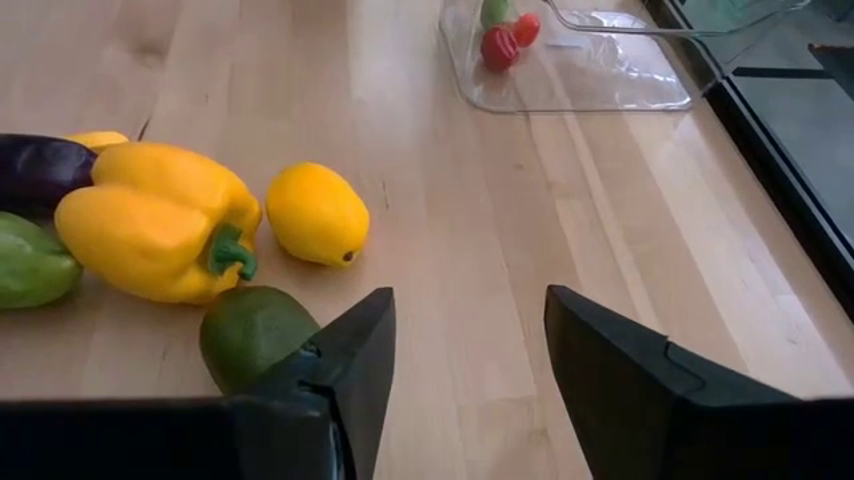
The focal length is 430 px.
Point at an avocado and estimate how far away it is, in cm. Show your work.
Location: (254, 332)
Opposite edges: (204, 360), (292, 298)
Size in pixels = √((292 − 204)² + (360 − 298)²) = 108 px
Real size ≈ 4.7 cm
Depth = focal length × real size ÷ size in pixels = 430 × 4.7 ÷ 108 = 18.7 cm
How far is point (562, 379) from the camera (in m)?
0.095
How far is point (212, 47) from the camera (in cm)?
35.0
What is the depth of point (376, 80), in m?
0.358
